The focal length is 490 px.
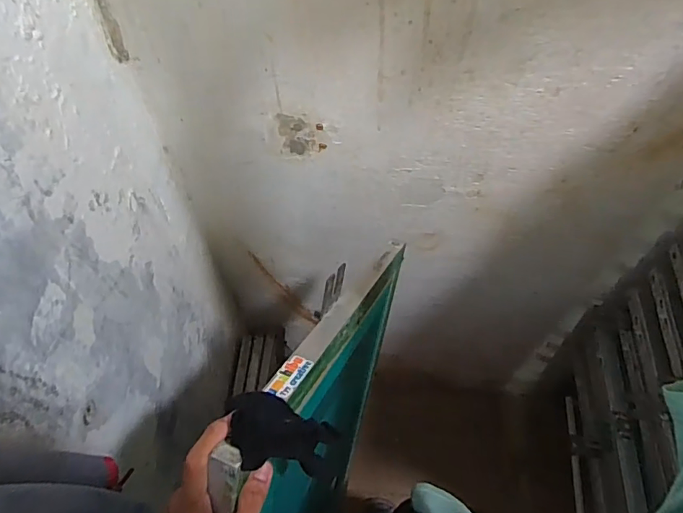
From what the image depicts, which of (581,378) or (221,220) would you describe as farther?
(581,378)

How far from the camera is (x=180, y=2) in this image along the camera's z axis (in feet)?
1.929

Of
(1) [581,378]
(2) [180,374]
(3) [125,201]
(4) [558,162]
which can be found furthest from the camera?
(1) [581,378]

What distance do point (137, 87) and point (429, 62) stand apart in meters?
0.406

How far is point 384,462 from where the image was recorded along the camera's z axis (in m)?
1.719

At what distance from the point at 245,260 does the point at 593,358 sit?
2.660 ft

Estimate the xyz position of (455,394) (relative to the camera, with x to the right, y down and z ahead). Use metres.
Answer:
(0.405, 0.490, 1.728)

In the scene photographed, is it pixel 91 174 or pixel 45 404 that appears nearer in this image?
pixel 45 404

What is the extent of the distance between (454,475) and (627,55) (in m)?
1.511

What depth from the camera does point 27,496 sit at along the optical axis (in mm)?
390

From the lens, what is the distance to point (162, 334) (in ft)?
2.713

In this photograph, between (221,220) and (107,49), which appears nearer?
(107,49)

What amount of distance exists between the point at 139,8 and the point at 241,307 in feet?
2.662

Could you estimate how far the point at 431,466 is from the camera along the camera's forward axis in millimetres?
1718

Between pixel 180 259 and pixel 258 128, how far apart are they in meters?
0.296

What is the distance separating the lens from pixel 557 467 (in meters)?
1.615

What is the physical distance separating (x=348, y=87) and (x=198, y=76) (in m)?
0.211

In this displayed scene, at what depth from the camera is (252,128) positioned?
0.747 m

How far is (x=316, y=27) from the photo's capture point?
1.942ft

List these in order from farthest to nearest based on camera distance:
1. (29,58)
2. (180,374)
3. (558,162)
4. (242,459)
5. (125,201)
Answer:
(180,374) → (558,162) → (125,201) → (29,58) → (242,459)

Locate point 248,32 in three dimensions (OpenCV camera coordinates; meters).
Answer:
(-0.117, -0.281, 0.613)

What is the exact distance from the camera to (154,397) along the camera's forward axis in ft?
2.635

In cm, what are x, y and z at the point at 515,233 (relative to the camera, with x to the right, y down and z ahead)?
(34.0, -4.5, 95.5)
